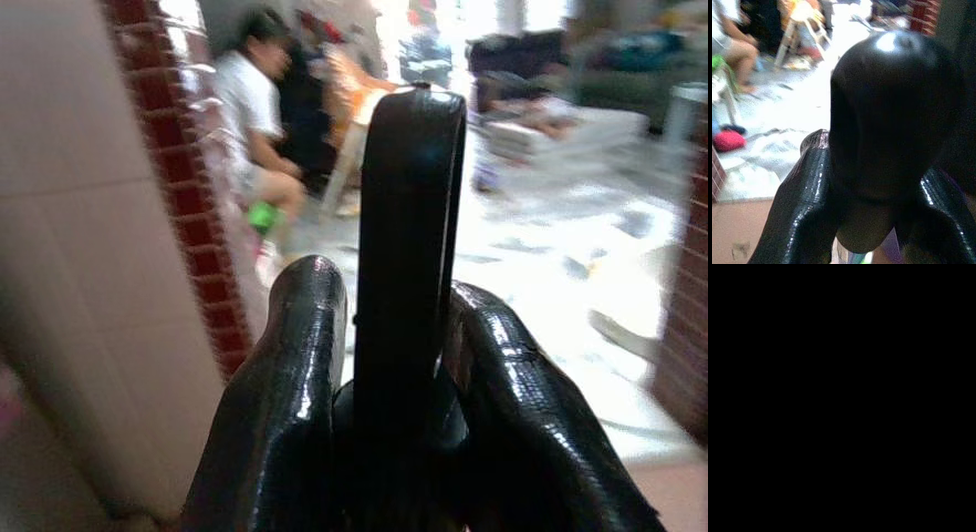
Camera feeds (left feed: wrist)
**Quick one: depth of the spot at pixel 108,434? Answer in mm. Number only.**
872

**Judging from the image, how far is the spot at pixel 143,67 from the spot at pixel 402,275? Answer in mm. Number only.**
646

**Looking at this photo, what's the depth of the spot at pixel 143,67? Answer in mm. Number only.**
586

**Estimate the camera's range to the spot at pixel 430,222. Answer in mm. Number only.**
65

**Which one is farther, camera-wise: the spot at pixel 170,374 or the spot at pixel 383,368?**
spot at pixel 170,374

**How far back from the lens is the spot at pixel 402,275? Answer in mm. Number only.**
66

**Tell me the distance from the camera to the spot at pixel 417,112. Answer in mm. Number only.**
67

